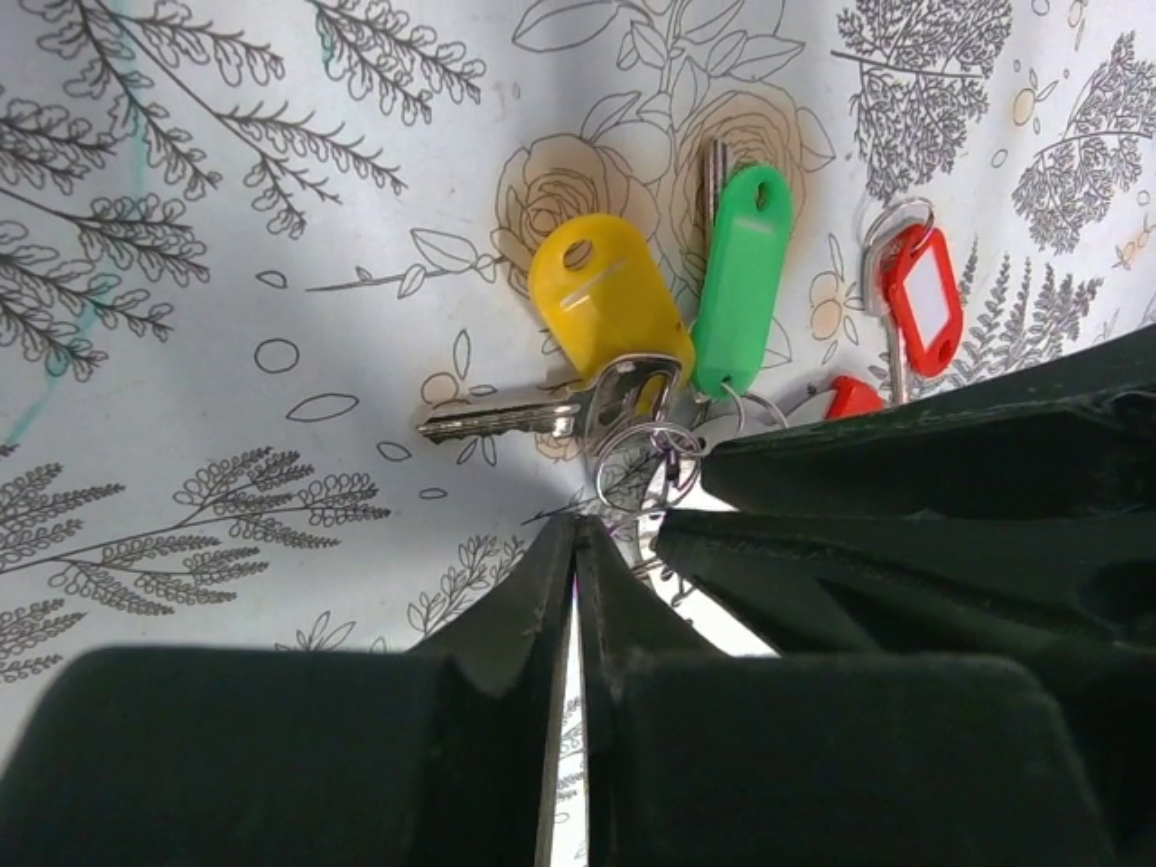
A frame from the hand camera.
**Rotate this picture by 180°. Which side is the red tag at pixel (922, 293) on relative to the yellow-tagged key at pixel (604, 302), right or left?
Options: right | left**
left

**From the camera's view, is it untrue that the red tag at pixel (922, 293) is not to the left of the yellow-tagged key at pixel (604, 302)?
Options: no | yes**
no

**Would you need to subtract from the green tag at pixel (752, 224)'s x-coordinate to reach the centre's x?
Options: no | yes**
yes

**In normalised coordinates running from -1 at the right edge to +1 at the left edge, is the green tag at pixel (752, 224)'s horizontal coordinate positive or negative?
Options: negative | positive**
negative

